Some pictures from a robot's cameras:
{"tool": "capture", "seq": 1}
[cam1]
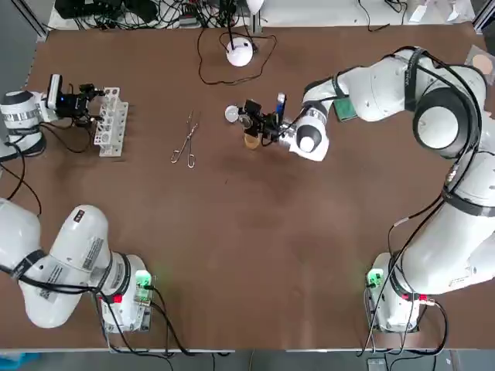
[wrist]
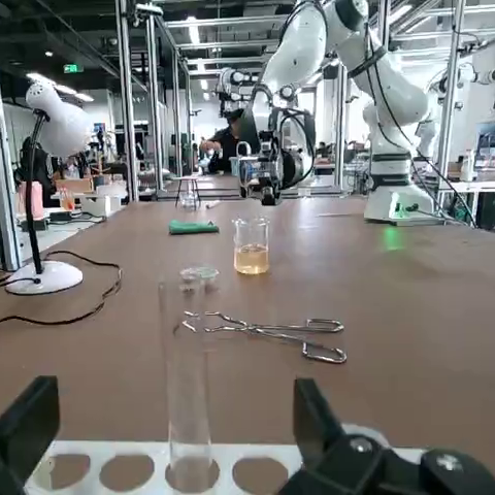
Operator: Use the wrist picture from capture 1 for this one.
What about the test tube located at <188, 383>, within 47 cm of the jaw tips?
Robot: Yes.
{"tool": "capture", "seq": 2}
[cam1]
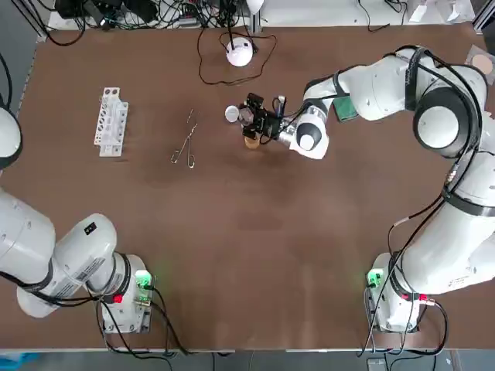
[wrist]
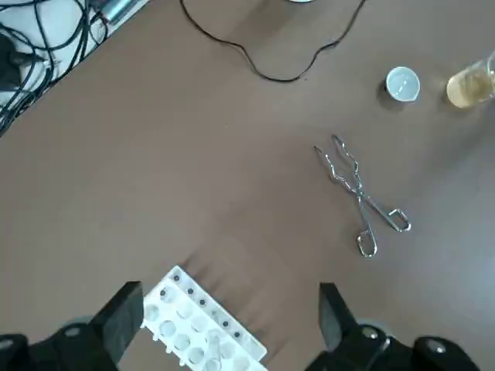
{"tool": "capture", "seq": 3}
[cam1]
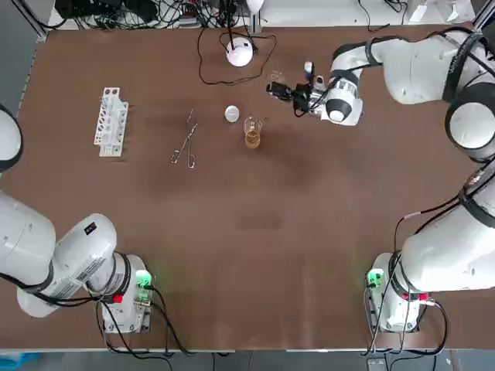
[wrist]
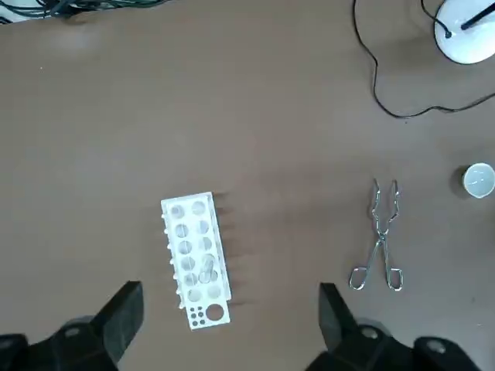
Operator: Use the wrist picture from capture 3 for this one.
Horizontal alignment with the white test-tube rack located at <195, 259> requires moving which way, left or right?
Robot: Left.
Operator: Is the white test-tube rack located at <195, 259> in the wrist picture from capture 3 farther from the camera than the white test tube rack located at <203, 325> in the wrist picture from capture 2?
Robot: Yes.
